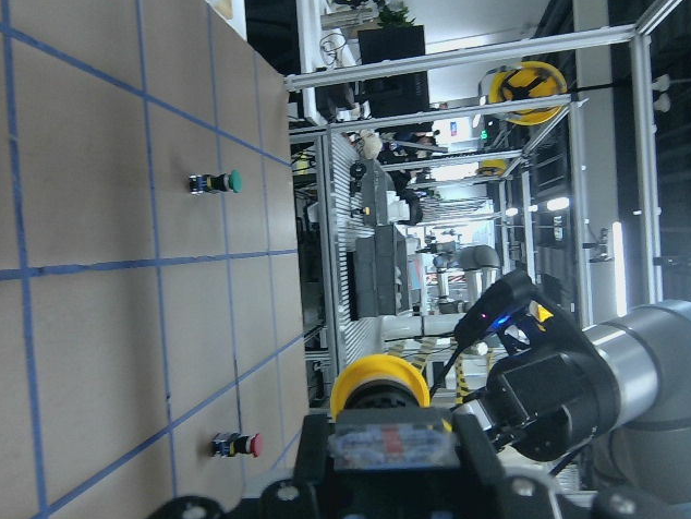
**Please verify whether the lens is less than 32 inches from the spot at pixel [100, 253]. (Y/N)**
Y

**Please verify whether the lens is less than 60 inches from the spot at pixel [146, 467]. (Y/N)**
Y

**Please verify whether the lens is less than 35 inches from the spot at pixel [656, 362]. (Y/N)**
Y

**Please verify whether the lens is less than 40 inches from the spot at pixel [137, 58]. (Y/N)**
Y

